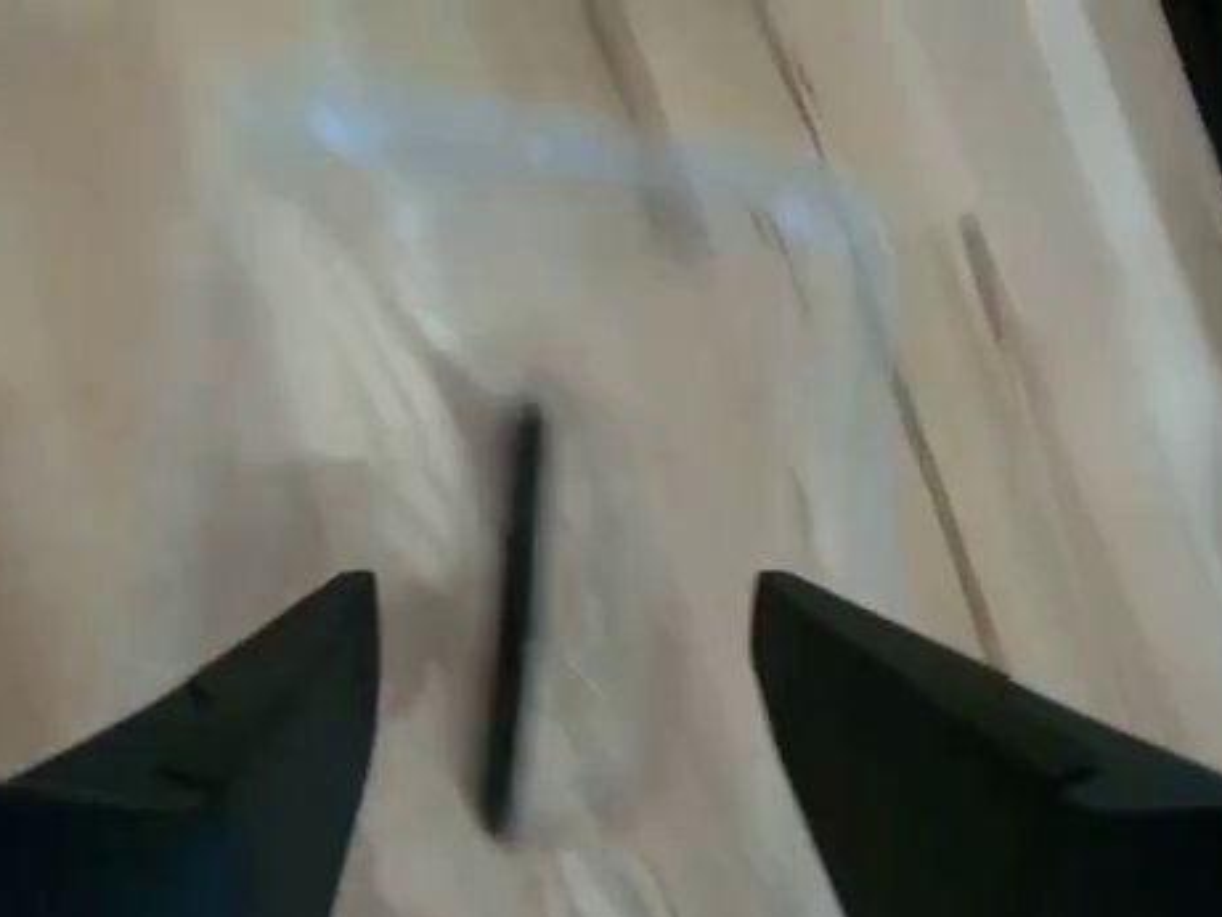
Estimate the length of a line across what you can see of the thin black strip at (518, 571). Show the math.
True size: about 10.6 cm
Opposite edges: (496, 836), (533, 403)
Size in the image = sqrt((533 - 496)^2 + (836 - 403)^2) = 435 px
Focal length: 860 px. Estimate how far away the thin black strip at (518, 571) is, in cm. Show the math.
Distance = focal length * true size / size in the image = 860 * 10.6 / 435 = 21.0 cm
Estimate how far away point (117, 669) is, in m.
0.189
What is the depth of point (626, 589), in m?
0.216
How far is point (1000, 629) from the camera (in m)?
0.241
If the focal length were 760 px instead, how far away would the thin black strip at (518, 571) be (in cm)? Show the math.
Distance = focal length * true size / size in the image = 760 * 10.6 / 435 = 18.5 cm
